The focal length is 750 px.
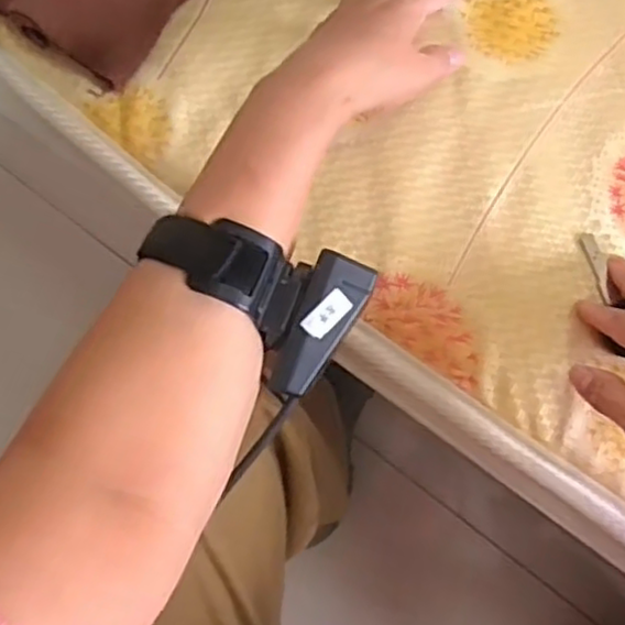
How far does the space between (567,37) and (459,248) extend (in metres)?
0.158

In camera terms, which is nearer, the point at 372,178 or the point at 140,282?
the point at 140,282

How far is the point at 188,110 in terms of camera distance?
0.467m

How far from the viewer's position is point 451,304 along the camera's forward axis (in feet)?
1.397

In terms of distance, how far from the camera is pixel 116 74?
465mm

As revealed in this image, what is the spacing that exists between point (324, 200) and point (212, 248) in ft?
0.433

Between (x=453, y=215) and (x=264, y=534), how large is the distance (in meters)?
0.205

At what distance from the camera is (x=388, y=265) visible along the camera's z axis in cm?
43.0

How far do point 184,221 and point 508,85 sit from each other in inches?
8.98

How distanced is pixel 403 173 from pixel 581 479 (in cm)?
20.0

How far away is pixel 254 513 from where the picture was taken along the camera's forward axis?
1.342 ft

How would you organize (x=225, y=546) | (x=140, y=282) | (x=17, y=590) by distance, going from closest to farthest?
(x=17, y=590), (x=140, y=282), (x=225, y=546)

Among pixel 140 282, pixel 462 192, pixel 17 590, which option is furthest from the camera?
pixel 462 192

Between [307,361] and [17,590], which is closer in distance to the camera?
[17,590]

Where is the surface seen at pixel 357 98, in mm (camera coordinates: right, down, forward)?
(22, -105, 357)

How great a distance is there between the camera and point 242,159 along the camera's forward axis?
34.6cm

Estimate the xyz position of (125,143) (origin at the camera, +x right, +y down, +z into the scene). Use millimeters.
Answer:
(-113, -104, 467)

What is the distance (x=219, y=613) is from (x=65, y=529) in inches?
5.33

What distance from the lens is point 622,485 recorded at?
402mm

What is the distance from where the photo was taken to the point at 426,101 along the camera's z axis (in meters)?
0.449

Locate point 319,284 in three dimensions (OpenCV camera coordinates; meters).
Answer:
(0.004, -0.014, 0.352)

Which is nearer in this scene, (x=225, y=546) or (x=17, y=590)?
(x=17, y=590)

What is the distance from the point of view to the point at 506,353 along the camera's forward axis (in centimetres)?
41.9
